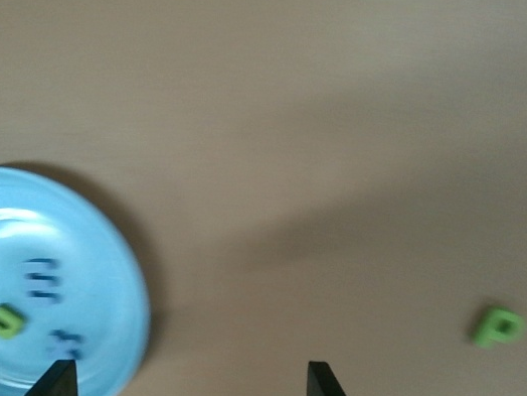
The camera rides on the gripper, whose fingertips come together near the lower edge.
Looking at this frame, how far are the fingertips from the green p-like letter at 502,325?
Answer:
Approx. 0.256 meters.
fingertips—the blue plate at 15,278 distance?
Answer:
Approx. 0.194 meters.
